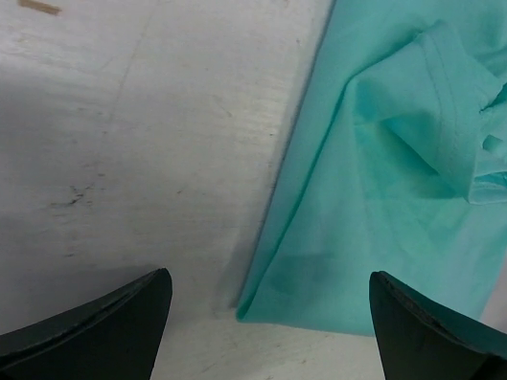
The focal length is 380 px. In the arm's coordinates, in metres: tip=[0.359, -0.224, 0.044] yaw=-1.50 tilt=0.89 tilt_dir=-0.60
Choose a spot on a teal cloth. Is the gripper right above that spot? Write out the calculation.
Teal cloth: pixel (403, 184)
Going straight down, the gripper lands at: (239, 262)
Error right in the picture ≈ 0.103 m
Error up in the picture ≈ 0.030 m
Picture right, in the arm's axes = (cos(yaw), sin(yaw)) = (cos(-1.50), sin(-1.50)) = (0.071, -0.997)
Picture up, in the arm's axes = (-sin(yaw), cos(yaw)) = (0.997, 0.071)
Move = error right × picture right + error up × picture up = 0.103 × (0.071, -0.997) + 0.030 × (0.997, 0.071) = (0.037, -0.101) m
New position = tip + move = (0.359, -0.224) + (0.037, -0.101) = (0.396, -0.325) m
Distance to move = √(0.037² + (-0.101)²) = 0.108 m
Lined up (within 0.02 m)? 0.108 ≥ 0.02, so no
